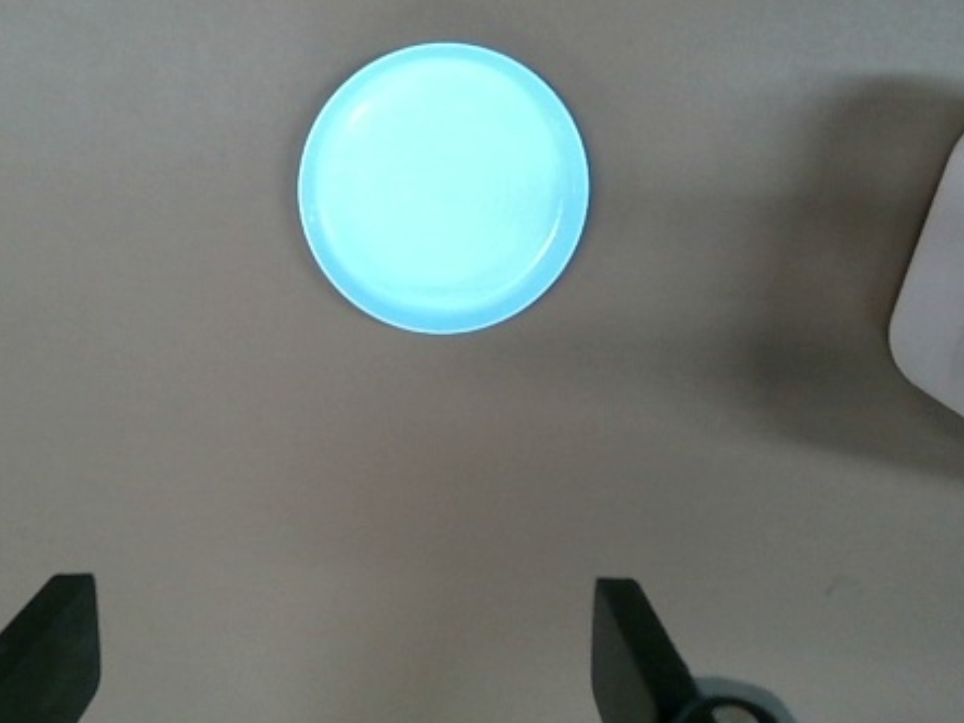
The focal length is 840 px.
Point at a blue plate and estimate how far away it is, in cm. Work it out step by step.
Position in the image: (446, 166)
Endpoints: (298, 188), (587, 188)
Size in pixels = 587 - 298 = 289 px
Physical size: about 18.6 cm
Depth = focal length * physical size / size in pixels = 840 * 18.6 / 289 = 54.1 cm
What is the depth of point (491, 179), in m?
0.55
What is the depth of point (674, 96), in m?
0.54
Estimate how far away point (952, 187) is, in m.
0.52
